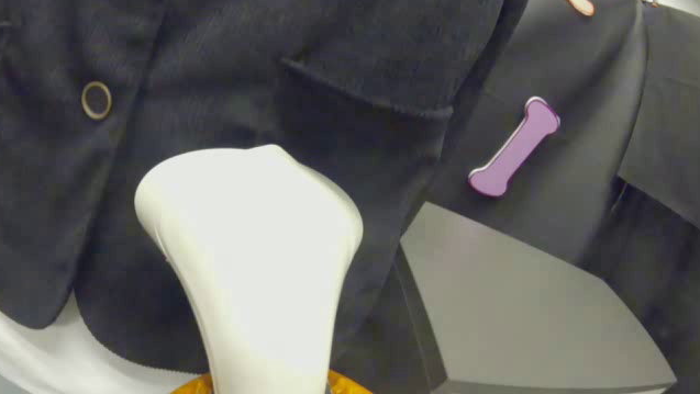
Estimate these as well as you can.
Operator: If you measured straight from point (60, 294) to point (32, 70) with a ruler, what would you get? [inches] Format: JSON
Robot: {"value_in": 6.5}
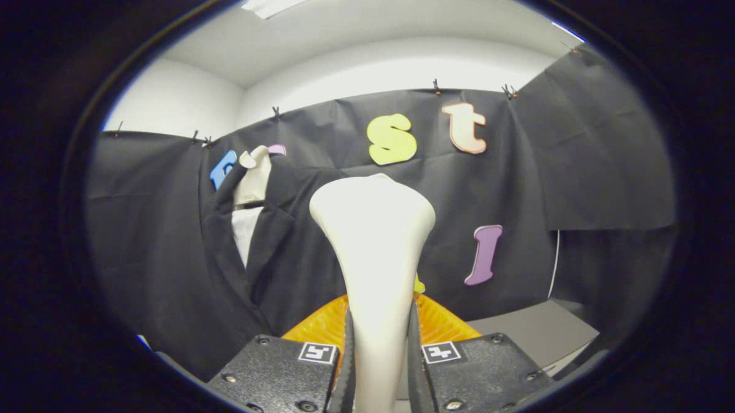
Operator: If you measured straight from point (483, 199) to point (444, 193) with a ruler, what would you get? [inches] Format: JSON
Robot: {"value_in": 6.7}
